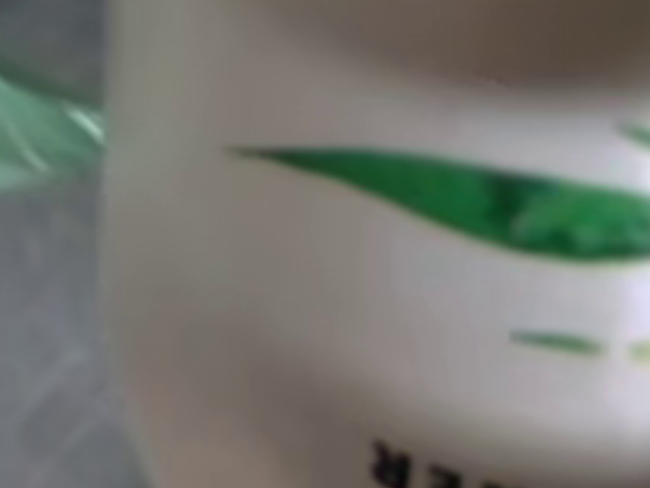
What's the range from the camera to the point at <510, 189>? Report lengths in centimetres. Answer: Approximately 7.9 cm.
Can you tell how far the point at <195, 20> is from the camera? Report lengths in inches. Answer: Approximately 3.4 in.
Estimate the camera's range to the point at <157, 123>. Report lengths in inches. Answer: Approximately 3.6 in.
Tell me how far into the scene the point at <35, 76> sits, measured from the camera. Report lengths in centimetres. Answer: Approximately 9.9 cm.
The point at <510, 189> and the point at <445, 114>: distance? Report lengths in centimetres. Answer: Approximately 0.8 cm.
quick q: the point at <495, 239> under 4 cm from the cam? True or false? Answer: False.
